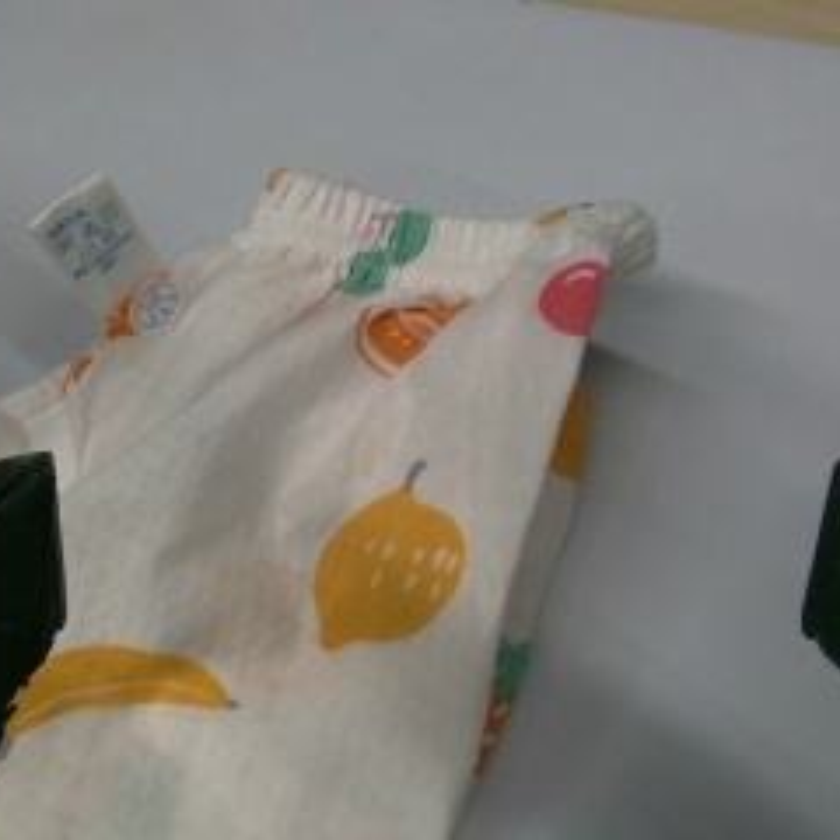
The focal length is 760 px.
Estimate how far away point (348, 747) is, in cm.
13.7
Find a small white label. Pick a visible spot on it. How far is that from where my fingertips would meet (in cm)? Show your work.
Where the fingertips would meet: at (416, 464), depth ≈ 11.2 cm
Small white label: at (85, 229), depth ≈ 17.0 cm
Ahead = object depth - fingertip depth = 17.0 - 11.2 = 5.8 cm
Right of the fingertips ≈ -6.9 cm
Down from the fingertips ≈ -4.9 cm
Total distance = sqrt(ahead^2 + right^2 + down^2) = sqrt(5.8^2 + (-6.9)^2 + (-4.9)^2) = 10.3 cm
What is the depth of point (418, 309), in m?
0.161
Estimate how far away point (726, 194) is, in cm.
18.9
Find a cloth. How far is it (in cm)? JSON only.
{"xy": [299, 425], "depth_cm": 15.7}
